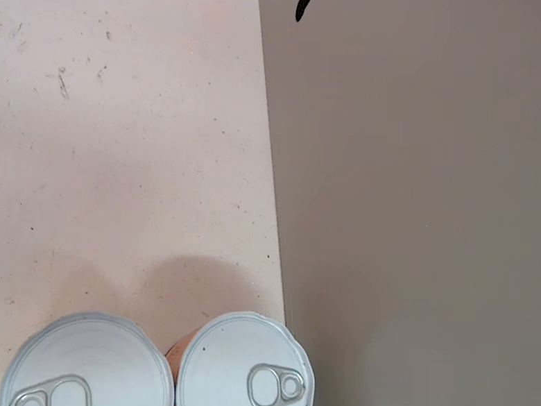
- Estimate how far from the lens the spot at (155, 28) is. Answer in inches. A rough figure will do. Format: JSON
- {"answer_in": 14}
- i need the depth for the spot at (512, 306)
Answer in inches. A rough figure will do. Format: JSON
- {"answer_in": 6}
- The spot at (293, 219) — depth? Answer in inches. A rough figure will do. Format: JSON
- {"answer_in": 12}
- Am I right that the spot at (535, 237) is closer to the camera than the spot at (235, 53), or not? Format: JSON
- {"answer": true}
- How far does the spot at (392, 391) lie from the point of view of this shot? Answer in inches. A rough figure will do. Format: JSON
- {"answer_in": 8}
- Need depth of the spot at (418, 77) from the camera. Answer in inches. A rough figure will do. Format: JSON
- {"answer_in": 9}
